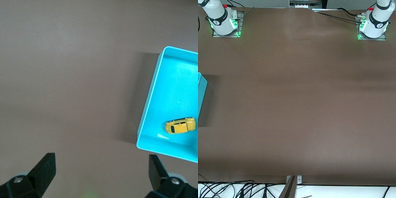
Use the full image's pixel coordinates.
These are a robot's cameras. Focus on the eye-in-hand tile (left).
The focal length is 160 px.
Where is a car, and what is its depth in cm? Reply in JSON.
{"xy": [180, 125], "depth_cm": 54.3}
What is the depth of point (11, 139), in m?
0.641
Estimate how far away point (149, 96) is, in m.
0.507
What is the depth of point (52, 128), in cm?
62.0
